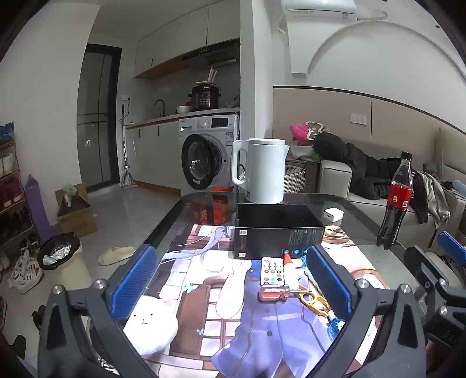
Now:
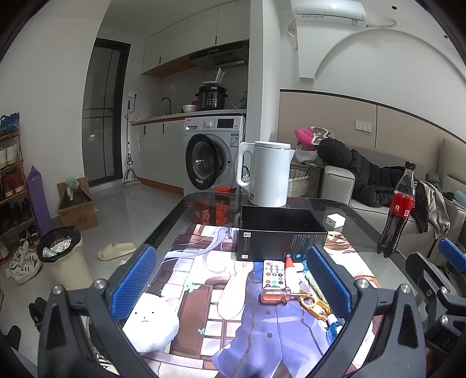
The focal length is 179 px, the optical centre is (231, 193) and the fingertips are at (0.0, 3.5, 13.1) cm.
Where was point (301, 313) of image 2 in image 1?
[301, 310]
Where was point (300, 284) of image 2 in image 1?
[299, 280]
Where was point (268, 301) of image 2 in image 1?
[266, 299]
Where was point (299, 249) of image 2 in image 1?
[297, 244]
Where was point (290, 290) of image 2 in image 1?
[289, 287]
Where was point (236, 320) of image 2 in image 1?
[235, 319]
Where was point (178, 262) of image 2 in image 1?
[176, 263]
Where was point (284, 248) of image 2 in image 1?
[281, 245]
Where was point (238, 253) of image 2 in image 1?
[236, 251]
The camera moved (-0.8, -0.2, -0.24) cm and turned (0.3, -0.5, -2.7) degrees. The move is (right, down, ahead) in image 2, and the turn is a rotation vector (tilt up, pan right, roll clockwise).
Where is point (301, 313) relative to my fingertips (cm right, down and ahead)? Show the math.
Same point in image 1: (301, 310)
Lens distortion: too large to triangulate
Depth by eye ≈ 21.1 cm
Right of the camera ≈ 10.5 cm
Down from the camera ≈ 18.3 cm
Offset = (right, down, depth) - fingertips = (10.5, 18.3, 21.1) - (0.0, 3.5, 13.1) = (10.5, 14.8, 8.0) cm
Is that point where the fingertips would close? no
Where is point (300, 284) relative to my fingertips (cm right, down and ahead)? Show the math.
Same point in image 1: (299, 280)
Lens distortion: too large to triangulate
Depth by eye ≈ 27.2 cm
Right of the camera ≈ 12.2 cm
Down from the camera ≈ 16.2 cm
Offset = (right, down, depth) - fingertips = (12.2, 16.2, 27.2) - (0.0, 3.5, 13.1) = (12.2, 12.7, 14.1) cm
Is that point where the fingertips would close? no
